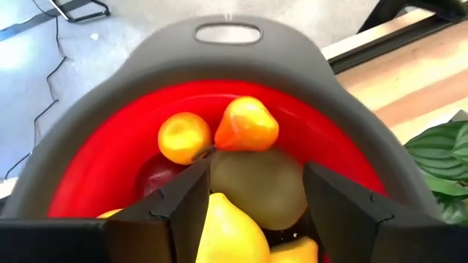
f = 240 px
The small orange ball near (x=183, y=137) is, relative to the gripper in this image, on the left.
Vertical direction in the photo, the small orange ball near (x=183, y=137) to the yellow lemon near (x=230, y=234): down.
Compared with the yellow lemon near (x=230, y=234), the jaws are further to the right in the image.
